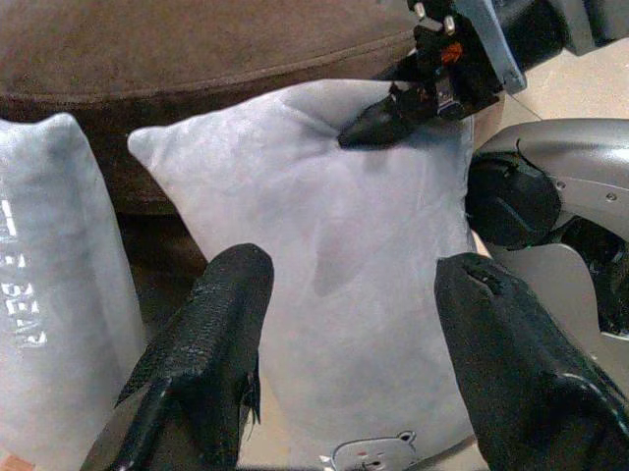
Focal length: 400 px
The spot at pixel (270, 230) sits 29.8 centimetres from the camera.
The spot at pixel (393, 131) lies at a distance from the spot at pixel (395, 49) of about 13.5 centimetres.
The scene depth at the spot at pixel (395, 49) is 36.1 centimetres.
Relative to the camera, the spot at pixel (224, 403) sits at a depth of 6.4 centimetres.
The spot at pixel (321, 334) appears at a camera distance of 31.9 centimetres.
Seen from the camera, of the spot at pixel (393, 131) and the spot at pixel (441, 75) the further one is the spot at pixel (393, 131).
The spot at pixel (69, 276) sits 34.2 centimetres from the camera.
